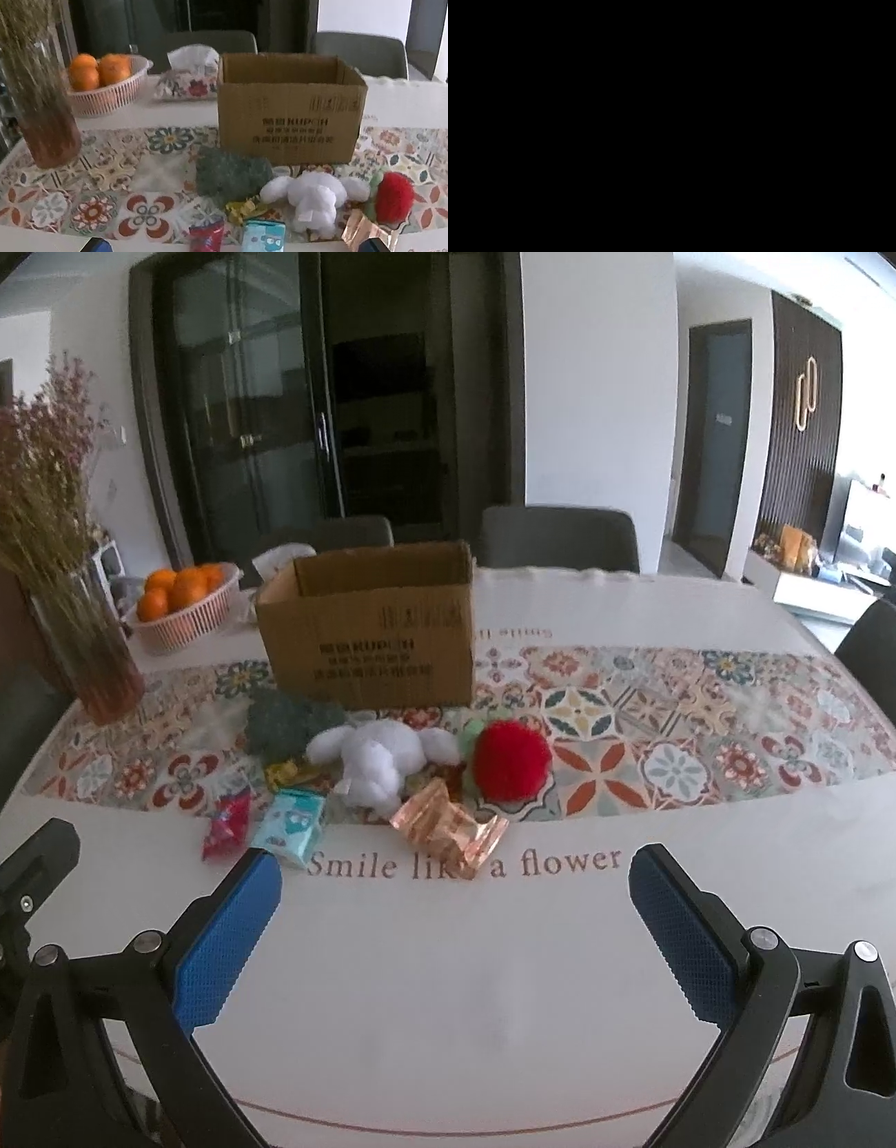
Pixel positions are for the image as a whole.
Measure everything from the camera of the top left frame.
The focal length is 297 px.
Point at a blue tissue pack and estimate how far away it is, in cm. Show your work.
Location: (262, 249)
Edges: (241, 244), (284, 251)
Span in the image = sqrt((284 - 241)^2 + (251 - 244)^2) = 44 px
Real span ≈ 5.2 cm
Distance from the camera = focal length * real span / span in the image = 297 * 5.2 / 44 = 35.1 cm
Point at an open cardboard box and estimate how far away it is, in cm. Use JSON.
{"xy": [289, 115], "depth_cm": 44.1}
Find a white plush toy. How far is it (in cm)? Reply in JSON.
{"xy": [308, 197], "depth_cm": 37.1}
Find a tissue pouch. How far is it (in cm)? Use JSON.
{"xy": [188, 79], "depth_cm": 68.1}
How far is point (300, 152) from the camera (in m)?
0.483
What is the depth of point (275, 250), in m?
0.339
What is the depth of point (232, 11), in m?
1.687
